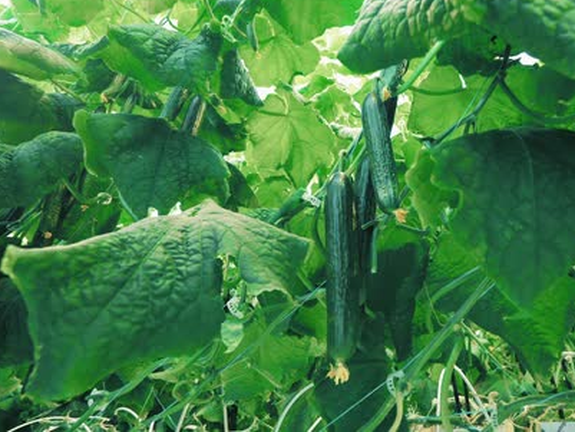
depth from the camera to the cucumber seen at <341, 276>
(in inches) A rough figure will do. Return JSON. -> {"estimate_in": 26}
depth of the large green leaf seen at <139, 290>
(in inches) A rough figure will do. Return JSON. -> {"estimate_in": 22}
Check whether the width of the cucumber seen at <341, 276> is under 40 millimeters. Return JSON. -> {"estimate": true}
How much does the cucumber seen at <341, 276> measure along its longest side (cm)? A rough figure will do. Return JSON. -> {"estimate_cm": 19}
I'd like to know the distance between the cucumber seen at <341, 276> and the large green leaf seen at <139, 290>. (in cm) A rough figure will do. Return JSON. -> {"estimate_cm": 19}
